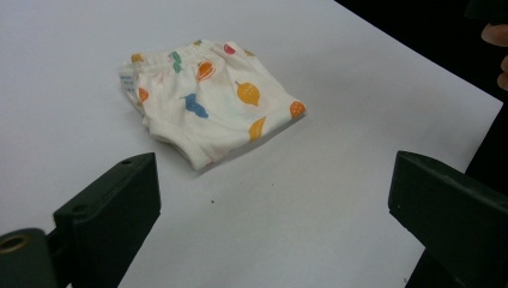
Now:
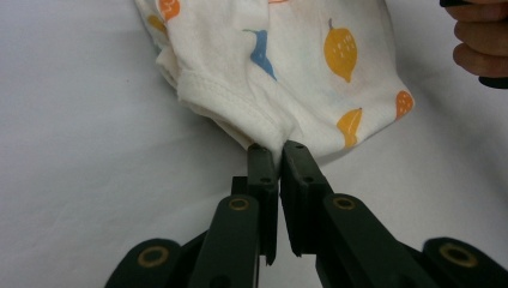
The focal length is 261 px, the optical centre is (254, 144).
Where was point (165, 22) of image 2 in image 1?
[142, 102]
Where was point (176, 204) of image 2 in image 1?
[165, 185]
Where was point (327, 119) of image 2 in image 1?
[243, 127]
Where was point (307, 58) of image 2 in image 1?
[226, 101]
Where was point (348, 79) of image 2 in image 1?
[256, 104]
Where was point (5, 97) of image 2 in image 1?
[78, 155]
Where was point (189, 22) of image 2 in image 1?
[153, 100]
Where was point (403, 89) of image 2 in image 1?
[295, 100]
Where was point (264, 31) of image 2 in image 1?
[192, 94]
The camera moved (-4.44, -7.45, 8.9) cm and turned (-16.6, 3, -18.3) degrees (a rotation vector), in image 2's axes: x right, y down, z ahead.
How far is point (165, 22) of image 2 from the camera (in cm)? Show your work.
Match in image 1: (142, 102)
Lens distortion: small
Without the rotation = (142, 102) rotated by (16.6, -3, 18.3) degrees = (146, -25)
Disparity in y = -25 - 22 = -47 px
Pixels from centre = -25 - 144 = -169 px
Depth = (focal length * move down - pixels from centre * move ahead) / disparity = (261 * (-7.45) - (-169) * 8.9) / (-47) = (-1944.45 - (-1504.1)) / (-47) = -440.35 / (-47) = 9.4 cm
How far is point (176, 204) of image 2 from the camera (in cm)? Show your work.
Match in image 1: (165, 185)
Lens distortion: small
Without the rotation = (165, 185) rotated by (16.6, -3, 18.3) degrees = (152, 77)
Disparity in y = 77 - 204 = -127 px
Pixels from centre = 77 - 144 = -67 px
Depth = (focal length * move down - pixels from centre * move ahead) / disparity = (261 * (-7.45) - (-67) * 8.9) / (-127) = (-1944.45 - (-596.3)) / (-127) = -1348.15 / (-127) = 10.6 cm
